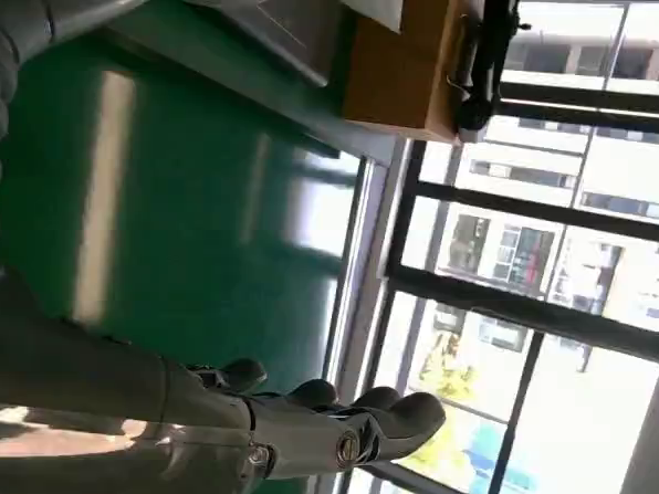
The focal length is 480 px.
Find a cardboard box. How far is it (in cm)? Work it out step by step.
Location: (401, 98)
Edges: (352, 61), (453, 71)
Apparent size = √((453 - 352)² + (71 - 61)²) = 101 px
True size ≈ 13.2 cm
Distance = focal length · true size / apparent size = 480 · 13.2 / 101 = 62.7 cm
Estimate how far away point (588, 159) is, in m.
2.713
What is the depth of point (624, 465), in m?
2.536
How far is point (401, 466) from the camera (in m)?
3.096
